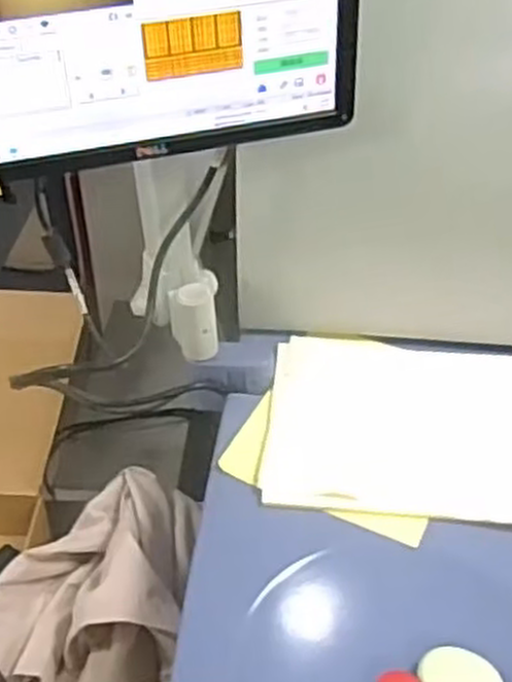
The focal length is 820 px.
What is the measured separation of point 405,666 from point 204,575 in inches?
6.92

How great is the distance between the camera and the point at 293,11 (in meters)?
0.667

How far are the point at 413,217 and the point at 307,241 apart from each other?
11.7 cm

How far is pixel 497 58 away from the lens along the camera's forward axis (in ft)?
2.614

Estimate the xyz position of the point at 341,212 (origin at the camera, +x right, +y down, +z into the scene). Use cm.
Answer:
(9.3, -14.1, 89.5)

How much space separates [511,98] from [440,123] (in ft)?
0.234

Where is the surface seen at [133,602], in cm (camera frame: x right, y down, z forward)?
(-12.2, 25.7, 81.2)

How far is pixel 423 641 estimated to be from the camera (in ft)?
2.241

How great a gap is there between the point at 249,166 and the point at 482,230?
0.844 ft

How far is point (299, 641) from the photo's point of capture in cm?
66.8

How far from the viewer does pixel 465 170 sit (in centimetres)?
85.6

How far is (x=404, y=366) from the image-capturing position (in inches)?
36.72

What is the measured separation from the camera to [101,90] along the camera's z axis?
0.657 m

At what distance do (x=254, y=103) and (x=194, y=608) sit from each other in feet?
1.403

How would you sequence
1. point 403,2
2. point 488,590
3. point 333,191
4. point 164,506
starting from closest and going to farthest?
1. point 488,590
2. point 403,2
3. point 333,191
4. point 164,506

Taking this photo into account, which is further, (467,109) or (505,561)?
(467,109)

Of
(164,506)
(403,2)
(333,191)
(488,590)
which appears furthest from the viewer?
(164,506)

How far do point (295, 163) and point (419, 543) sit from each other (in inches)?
15.84

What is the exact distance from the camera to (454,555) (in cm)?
73.0

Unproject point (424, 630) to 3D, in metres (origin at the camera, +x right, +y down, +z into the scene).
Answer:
(0.137, 0.235, 0.687)

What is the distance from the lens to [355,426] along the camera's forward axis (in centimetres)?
85.1

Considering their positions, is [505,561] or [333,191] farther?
[333,191]

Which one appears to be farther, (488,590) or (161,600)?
(161,600)
